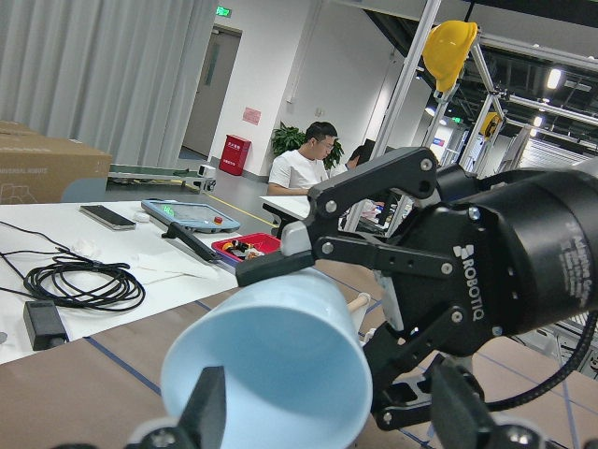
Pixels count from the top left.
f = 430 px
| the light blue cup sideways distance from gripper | 2.4 centimetres to the left |
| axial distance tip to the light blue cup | 7.5 centimetres |
